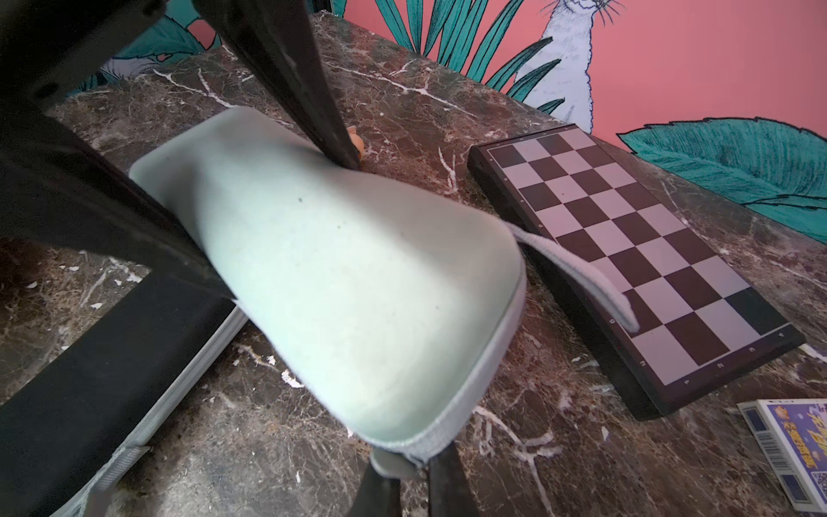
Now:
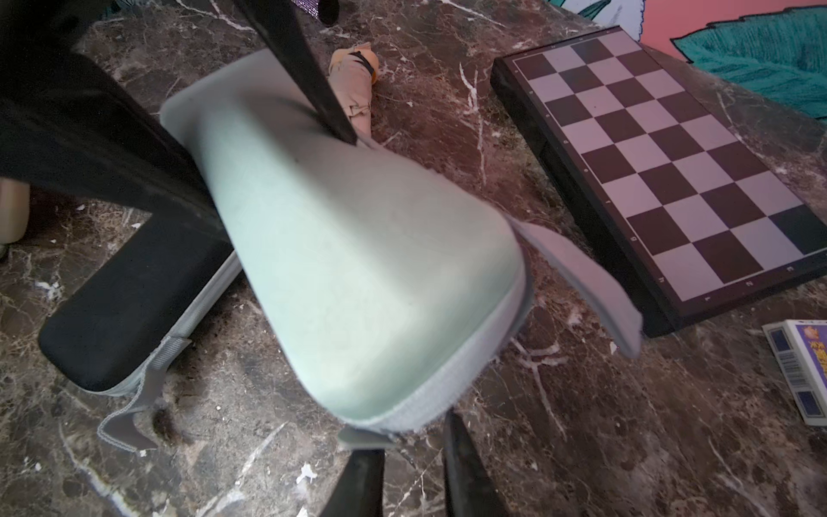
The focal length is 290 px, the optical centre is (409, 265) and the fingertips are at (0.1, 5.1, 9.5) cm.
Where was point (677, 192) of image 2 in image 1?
[644, 275]
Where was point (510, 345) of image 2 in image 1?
[504, 435]
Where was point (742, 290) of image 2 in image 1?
[715, 372]
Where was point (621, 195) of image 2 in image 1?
[596, 278]
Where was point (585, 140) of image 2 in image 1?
[558, 224]
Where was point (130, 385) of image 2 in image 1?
[67, 515]
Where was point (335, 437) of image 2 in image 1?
out of view
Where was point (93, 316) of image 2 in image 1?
[32, 427]
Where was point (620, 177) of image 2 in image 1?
[592, 260]
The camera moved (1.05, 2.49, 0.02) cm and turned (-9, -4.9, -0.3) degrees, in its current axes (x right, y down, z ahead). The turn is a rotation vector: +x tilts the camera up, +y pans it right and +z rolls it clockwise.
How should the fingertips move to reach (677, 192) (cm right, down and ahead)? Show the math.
Match in image 1: (644, 275)
Lens distortion: small, but non-square pixels can throw off triangulation
Estimated depth ~ 22.8 cm
Right of the camera ~ 21.1 cm
Down from the camera ~ -5.4 cm
Offset = (right, down, depth) - fingertips = (21.1, -5.4, 22.8) - (0.1, 5.1, 9.5) = (21.0, -10.5, 13.3) cm
If I closed now, would that point be between the fingertips? no
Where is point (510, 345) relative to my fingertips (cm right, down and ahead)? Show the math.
Match in image 1: (504, 435)
Lens distortion: small, but non-square pixels can throw off triangulation
Estimated depth ~ 21.5 cm
Right of the camera ~ 7.5 cm
Down from the camera ~ 5.5 cm
Offset = (right, down, depth) - fingertips = (7.5, 5.5, 21.5) - (0.1, 5.1, 9.5) = (7.4, 0.4, 12.0) cm
If I closed now, would that point be between the fingertips? no
